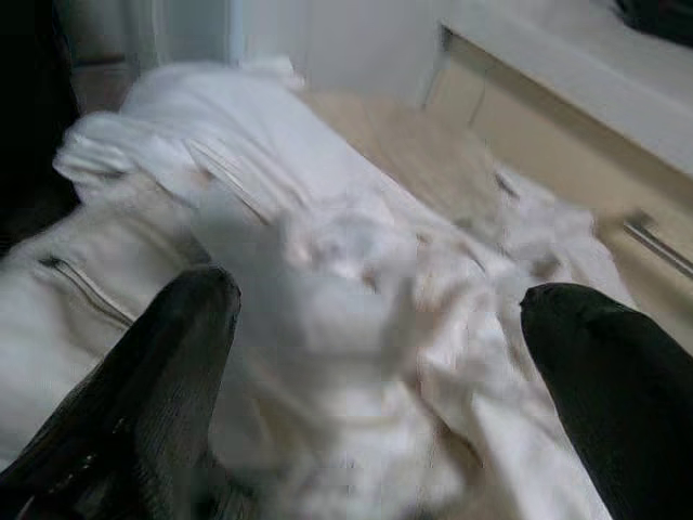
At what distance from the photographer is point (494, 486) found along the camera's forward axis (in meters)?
0.138

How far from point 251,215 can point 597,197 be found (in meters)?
0.307

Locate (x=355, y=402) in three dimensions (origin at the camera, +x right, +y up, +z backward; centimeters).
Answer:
(0.4, -5.1, -15.2)

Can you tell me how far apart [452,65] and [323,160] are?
0.247m

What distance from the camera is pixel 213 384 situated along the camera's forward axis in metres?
0.090

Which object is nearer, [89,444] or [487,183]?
[89,444]

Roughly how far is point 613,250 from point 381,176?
0.233 meters

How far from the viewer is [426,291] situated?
182mm

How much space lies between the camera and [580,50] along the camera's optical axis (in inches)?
13.88

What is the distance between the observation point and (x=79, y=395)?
6.2 cm

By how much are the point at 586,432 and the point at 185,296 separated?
0.261ft

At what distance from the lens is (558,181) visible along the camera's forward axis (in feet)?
1.308

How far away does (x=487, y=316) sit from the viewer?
201mm

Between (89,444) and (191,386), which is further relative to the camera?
(191,386)

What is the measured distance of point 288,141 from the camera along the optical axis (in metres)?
0.280

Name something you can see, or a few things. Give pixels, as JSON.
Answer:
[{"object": "white clothes", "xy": [324, 271]}]

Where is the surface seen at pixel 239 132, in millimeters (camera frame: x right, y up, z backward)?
(-67, 78, -275)

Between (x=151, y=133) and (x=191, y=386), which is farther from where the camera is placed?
(x=151, y=133)
